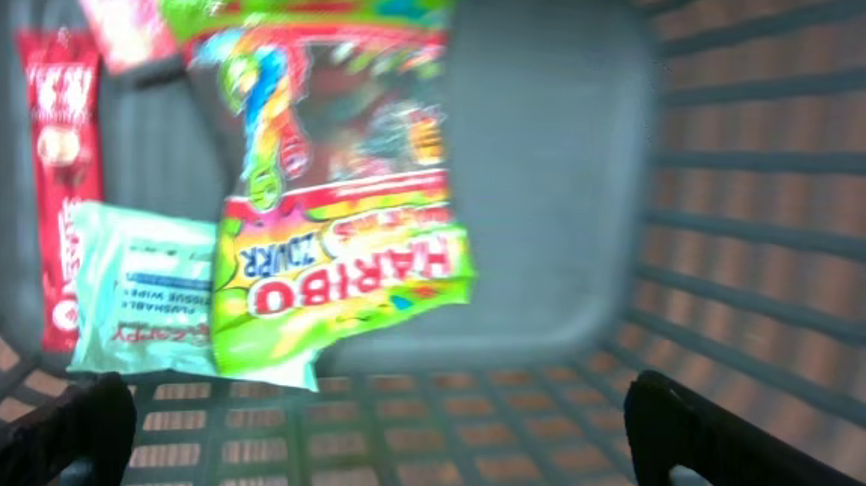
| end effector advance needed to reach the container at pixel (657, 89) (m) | 0.22 |
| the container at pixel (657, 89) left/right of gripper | right |
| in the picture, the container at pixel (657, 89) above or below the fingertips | above |
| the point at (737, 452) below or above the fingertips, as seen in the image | below |
